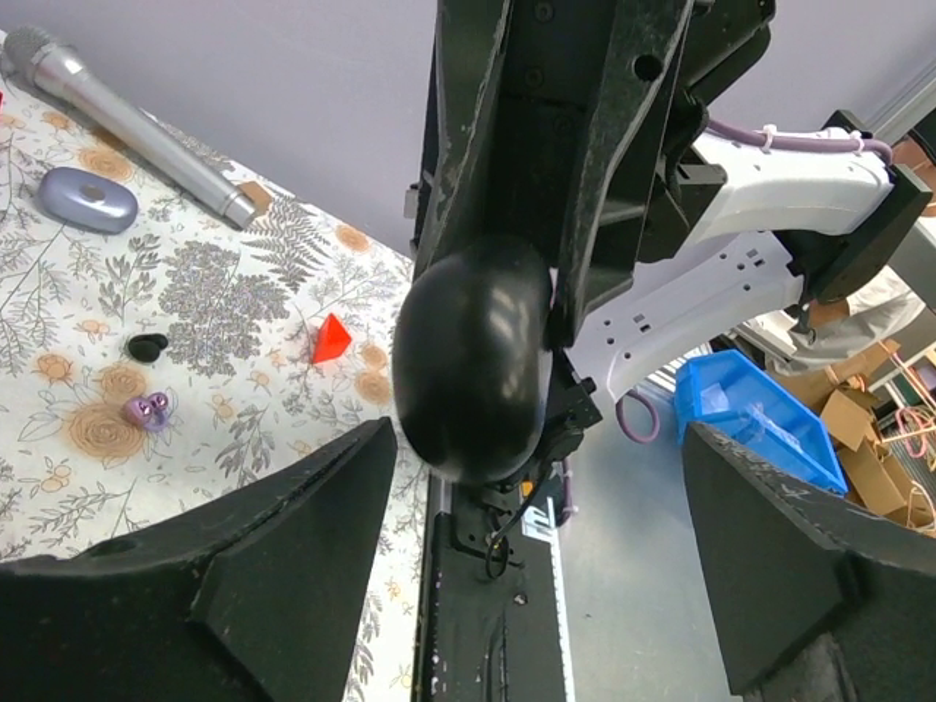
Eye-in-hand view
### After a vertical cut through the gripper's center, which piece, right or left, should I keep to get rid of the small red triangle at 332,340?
right

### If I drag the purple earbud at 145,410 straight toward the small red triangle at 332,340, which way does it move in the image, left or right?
right

